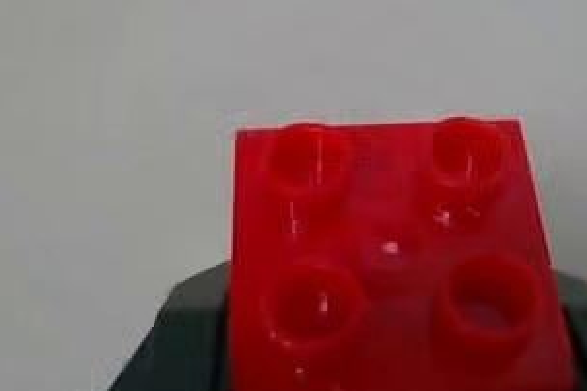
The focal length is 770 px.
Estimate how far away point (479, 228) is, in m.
0.074
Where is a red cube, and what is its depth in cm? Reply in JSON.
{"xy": [401, 358], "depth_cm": 6.7}
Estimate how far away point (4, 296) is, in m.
0.110
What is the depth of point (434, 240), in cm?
7.3
